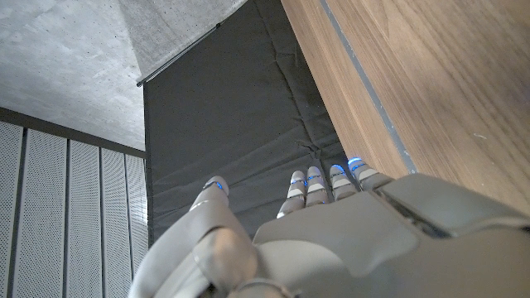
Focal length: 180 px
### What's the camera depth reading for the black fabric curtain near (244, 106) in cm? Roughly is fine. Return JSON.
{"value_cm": 77}

